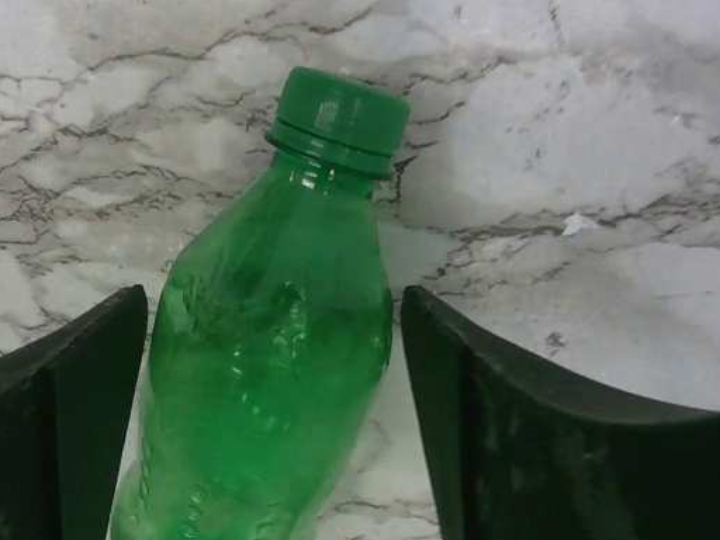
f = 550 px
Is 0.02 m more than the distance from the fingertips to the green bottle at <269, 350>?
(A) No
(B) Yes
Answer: A
